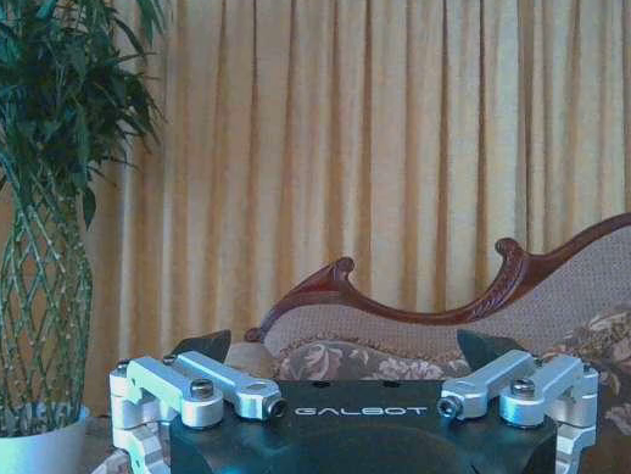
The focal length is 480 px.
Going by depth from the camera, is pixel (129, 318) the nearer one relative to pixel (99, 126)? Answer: nope
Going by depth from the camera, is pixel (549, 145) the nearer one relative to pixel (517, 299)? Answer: nope
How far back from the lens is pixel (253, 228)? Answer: Pixel (253, 228) sits about 2.23 metres away.
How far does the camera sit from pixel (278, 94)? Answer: 2.20 metres.
